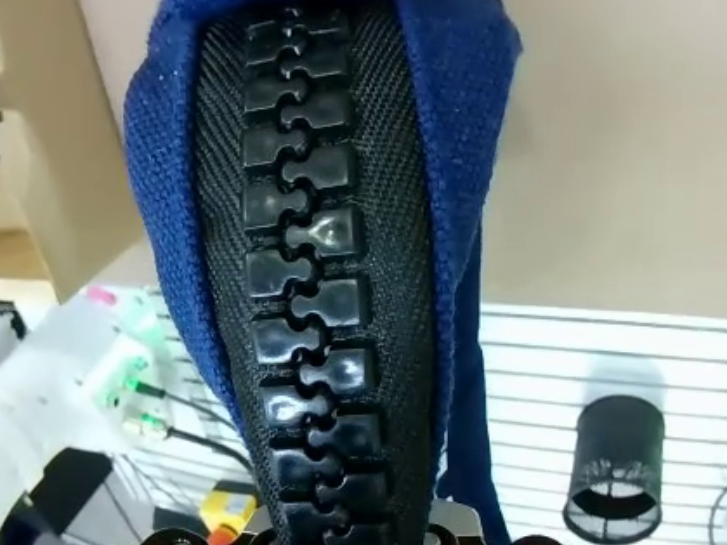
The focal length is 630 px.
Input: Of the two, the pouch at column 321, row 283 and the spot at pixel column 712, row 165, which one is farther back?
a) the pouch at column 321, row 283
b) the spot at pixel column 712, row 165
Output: b) the spot at pixel column 712, row 165
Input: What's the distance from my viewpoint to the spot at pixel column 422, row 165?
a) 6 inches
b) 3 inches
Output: b) 3 inches
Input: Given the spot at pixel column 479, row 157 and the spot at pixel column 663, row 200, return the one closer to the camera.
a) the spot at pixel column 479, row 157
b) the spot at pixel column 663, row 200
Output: a) the spot at pixel column 479, row 157
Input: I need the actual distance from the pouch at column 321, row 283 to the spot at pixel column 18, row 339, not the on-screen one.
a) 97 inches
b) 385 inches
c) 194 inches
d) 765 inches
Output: a) 97 inches
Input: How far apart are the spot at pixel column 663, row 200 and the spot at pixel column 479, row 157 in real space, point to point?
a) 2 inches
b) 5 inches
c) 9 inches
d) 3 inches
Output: c) 9 inches
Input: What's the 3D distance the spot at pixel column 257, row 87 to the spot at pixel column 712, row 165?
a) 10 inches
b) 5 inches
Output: a) 10 inches
